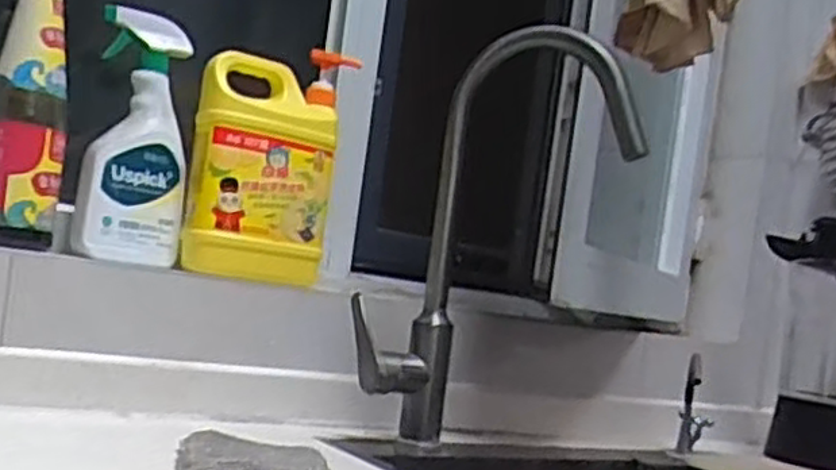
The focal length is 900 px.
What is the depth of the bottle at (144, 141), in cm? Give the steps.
Edges: (154, 13), (121, 263)
Real size ≈ 25.3 cm
Size in the image = √((154 − 121)² + (263 − 13)²) = 252 px
Depth = focal length × real size ÷ size in the image = 900 × 25.3 ÷ 252 = 90.4 cm
